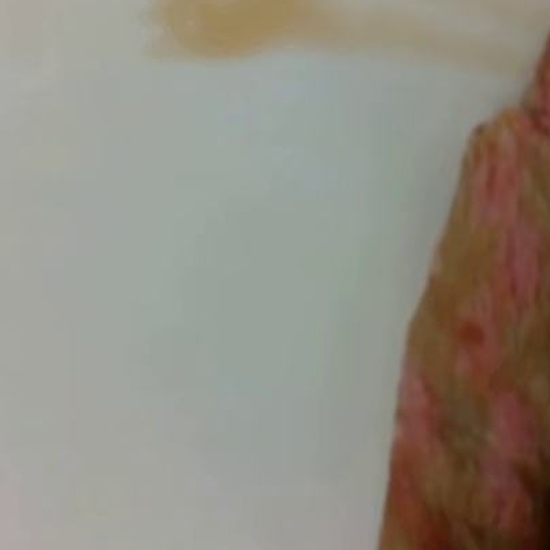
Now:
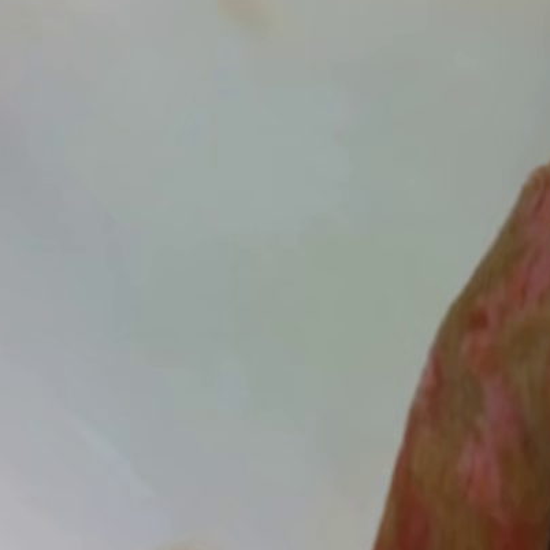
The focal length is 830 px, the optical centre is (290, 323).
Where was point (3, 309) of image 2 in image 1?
out of view
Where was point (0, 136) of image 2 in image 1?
out of view
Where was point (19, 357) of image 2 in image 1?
out of view
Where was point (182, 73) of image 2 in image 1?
out of view
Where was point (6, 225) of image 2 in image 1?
out of view
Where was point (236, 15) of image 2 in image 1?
out of view
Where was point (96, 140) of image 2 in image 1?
out of view
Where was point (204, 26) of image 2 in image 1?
out of view
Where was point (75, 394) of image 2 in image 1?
out of view
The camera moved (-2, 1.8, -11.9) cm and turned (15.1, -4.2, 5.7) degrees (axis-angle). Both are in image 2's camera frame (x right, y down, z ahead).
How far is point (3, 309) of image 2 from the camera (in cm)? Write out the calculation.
Match in image 1: out of view, so can't triangulate
Estimated depth ≈ 22.7 cm
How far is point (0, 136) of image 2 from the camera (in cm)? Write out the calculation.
Match in image 1: out of view, so can't triangulate
Estimated depth ≈ 23.0 cm
